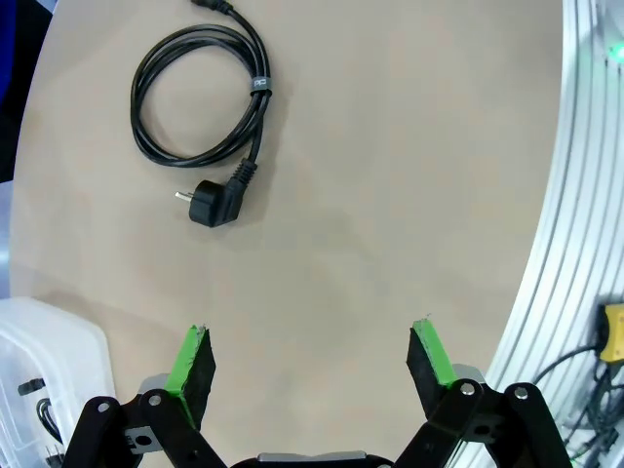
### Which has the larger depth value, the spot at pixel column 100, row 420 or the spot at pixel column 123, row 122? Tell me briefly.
Farther: the spot at pixel column 123, row 122

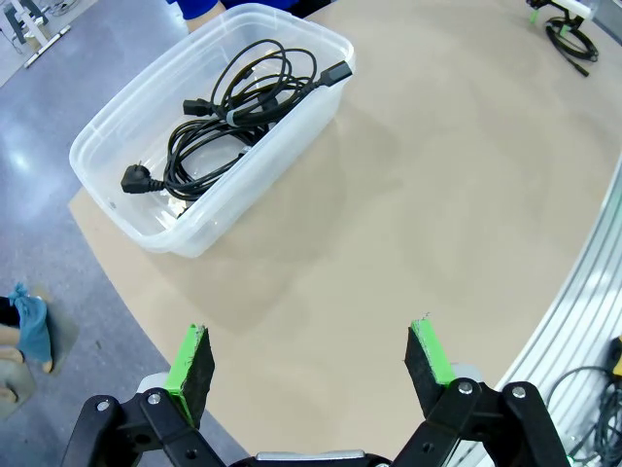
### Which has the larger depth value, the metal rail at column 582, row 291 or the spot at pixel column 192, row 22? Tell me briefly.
Farther: the spot at pixel column 192, row 22

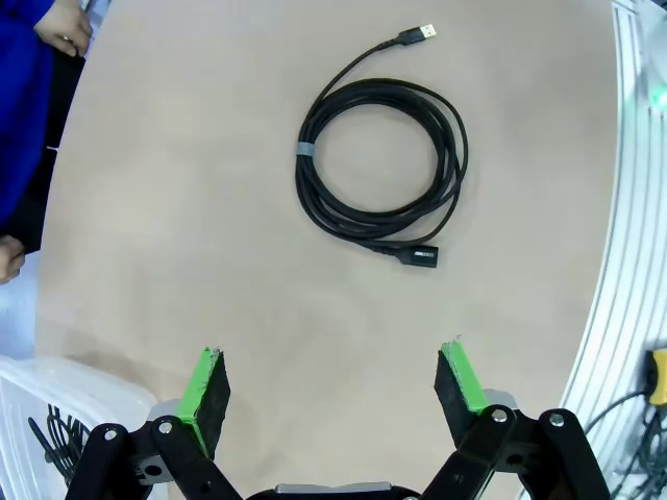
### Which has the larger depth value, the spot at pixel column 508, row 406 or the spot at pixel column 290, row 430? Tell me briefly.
Farther: the spot at pixel column 290, row 430

